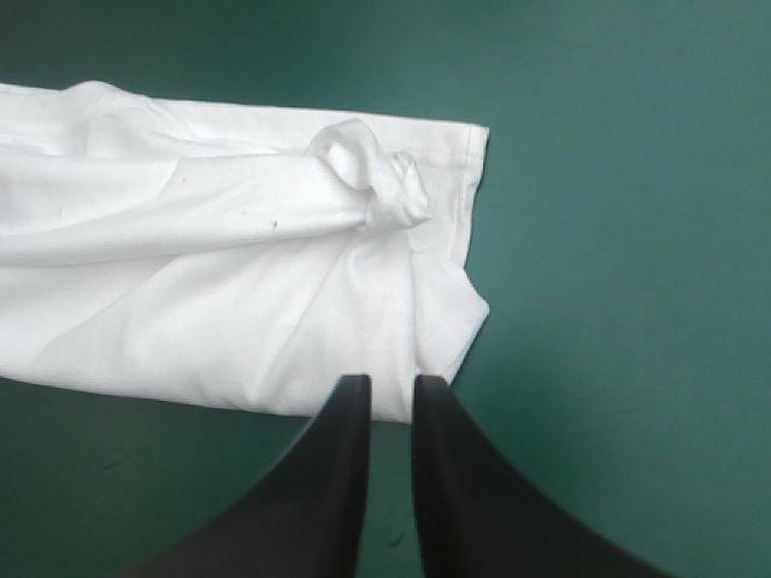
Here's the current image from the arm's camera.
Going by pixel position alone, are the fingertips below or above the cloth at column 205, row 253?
below
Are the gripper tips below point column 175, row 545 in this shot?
no
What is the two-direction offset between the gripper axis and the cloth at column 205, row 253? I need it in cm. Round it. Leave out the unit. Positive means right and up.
[-9, -3]
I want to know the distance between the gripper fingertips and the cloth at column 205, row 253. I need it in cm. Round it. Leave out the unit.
20
